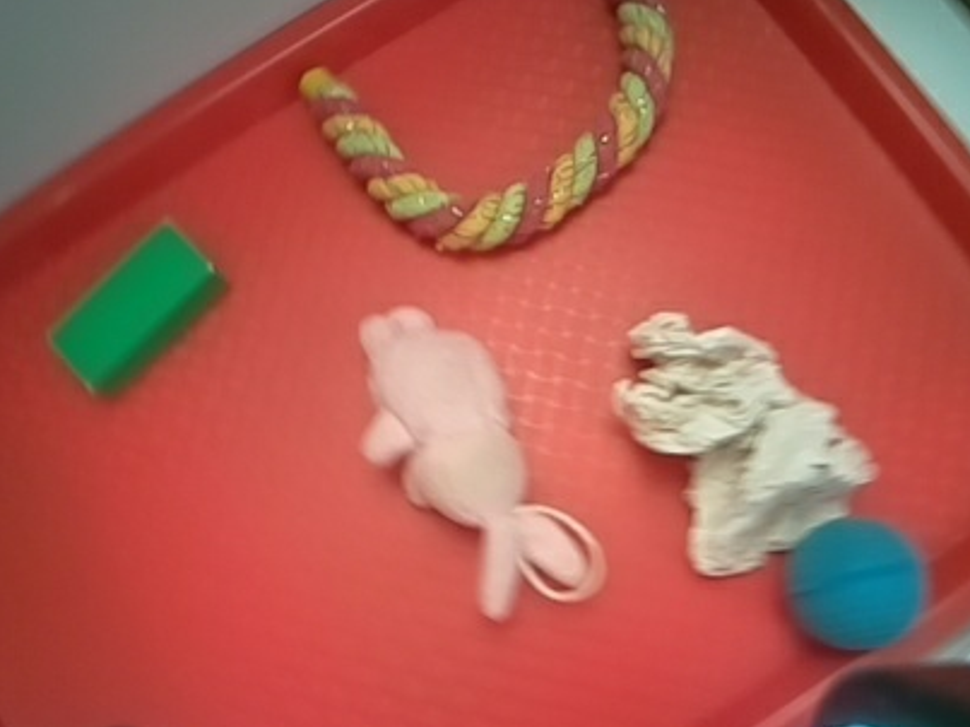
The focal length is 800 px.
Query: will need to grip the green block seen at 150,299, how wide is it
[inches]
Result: It measures about 1.3 inches.
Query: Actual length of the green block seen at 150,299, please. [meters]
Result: Looks like 0.060 meters.
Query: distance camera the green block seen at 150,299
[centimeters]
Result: Around 27.2 centimeters.
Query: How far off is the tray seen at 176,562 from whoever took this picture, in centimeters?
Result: The camera is 27.2 centimeters from the tray seen at 176,562.
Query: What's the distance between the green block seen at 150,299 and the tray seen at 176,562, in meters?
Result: Best guess: 0.092 meters.
